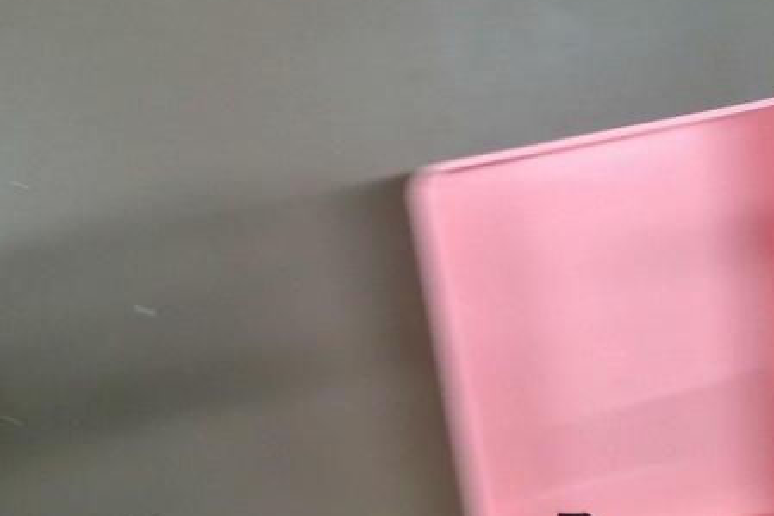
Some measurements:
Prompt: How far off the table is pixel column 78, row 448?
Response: 0.0 centimetres

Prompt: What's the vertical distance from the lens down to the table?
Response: 42.8 centimetres

